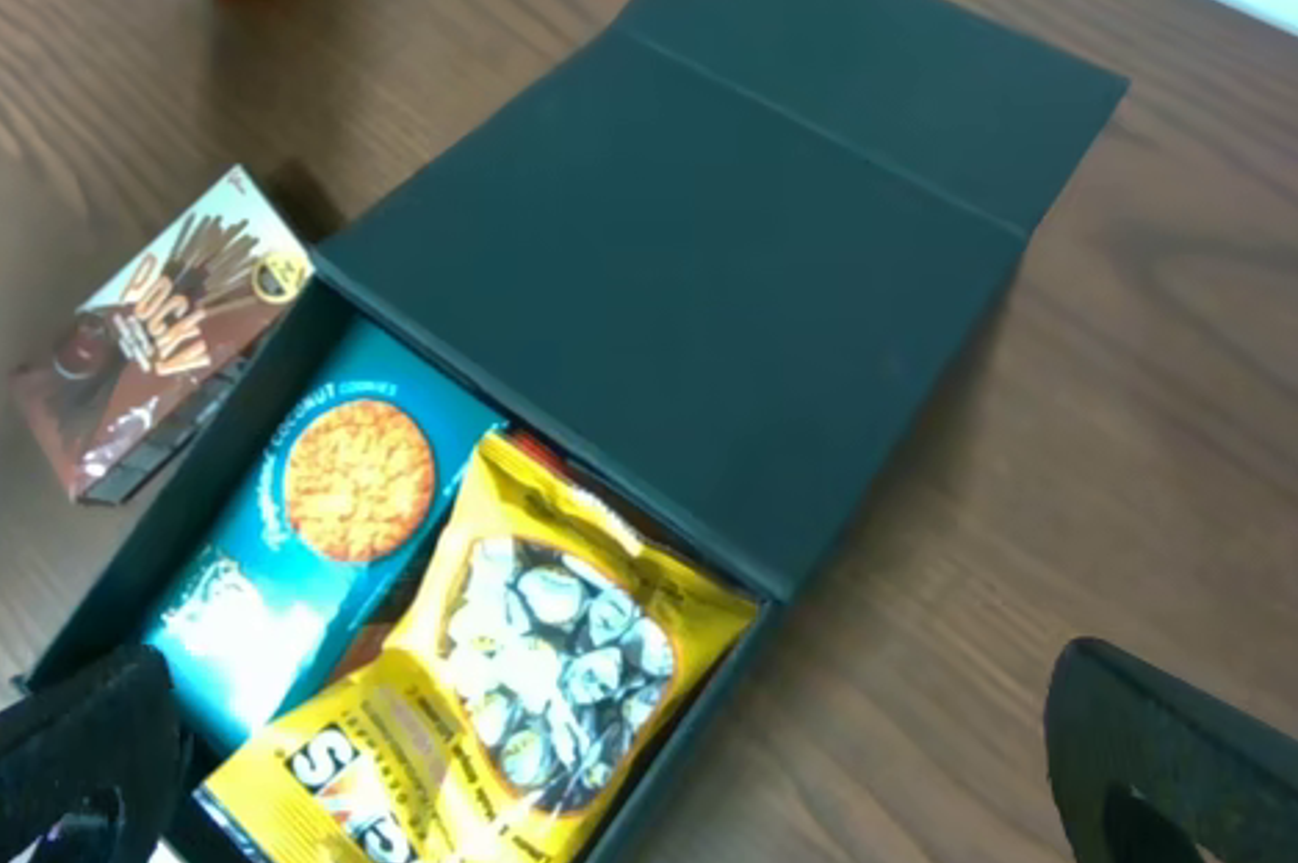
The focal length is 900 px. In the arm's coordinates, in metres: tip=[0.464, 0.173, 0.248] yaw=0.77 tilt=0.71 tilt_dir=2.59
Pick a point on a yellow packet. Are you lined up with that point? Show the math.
Yellow packet: at (435, 775)
Going straight down, the gripper lands at: (726, 653)
Offset right in the picture ~ -0.098 m
Offset up in the picture ~ -0.041 m
Picture right, in the arm's axes = (cos(yaw), sin(yaw)) = (cos(0.77), sin(0.77)) = (0.718, 0.696)
Picture up, in the arm's axes = (-sin(yaw), cos(yaw)) = (-0.696, 0.718)
Move = offset right * picture right + offset up * picture up = -0.098 * (0.718, 0.696) + (-0.041) * (-0.696, 0.718) = (-0.042, -0.098) m
Target = tip + move = (0.464, 0.173) + (-0.042, -0.098) = (0.422, 0.075) m
Length of the move = sqrt((-0.042)**2 + (-0.098)**2) = 0.107 m
Lined up (within 0.02 m)? 0.107 >= 0.02, so no
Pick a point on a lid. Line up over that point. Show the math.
Lid: at (701, 253)
Going straight down, the gripper lands at: (726, 653)
Offset right in the picture ~ -0.008 m
Offset up in the picture ~ 0.140 m
Picture right, in the arm's axes = (cos(yaw), sin(yaw)) = (cos(0.77), sin(0.77)) = (0.718, 0.696)
Picture up, in the arm's axes = (-sin(yaw), cos(yaw)) = (-0.696, 0.718)
Move = offset right * picture right + offset up * picture up = -0.008 * (0.718, 0.696) + 0.140 * (-0.696, 0.718) = (-0.103, 0.095) m
Target = tip + move = (0.464, 0.173) + (-0.103, 0.095) = (0.361, 0.268) m
Length of the move = sqrt((-0.103)**2 + 0.095**2) = 0.140 m
Already lined up (within 0.02 m)? 0.140 >= 0.02, so no
